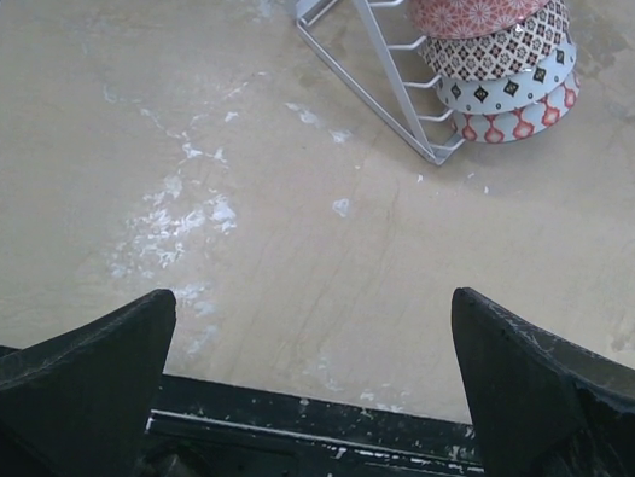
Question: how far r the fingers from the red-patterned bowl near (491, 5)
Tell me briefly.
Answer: I estimate 261 millimetres.

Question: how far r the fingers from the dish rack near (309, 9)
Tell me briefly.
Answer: I estimate 376 millimetres.

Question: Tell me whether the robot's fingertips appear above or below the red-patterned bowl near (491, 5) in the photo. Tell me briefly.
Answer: The robot's fingertips appear below the red-patterned bowl near (491, 5) in the photo.

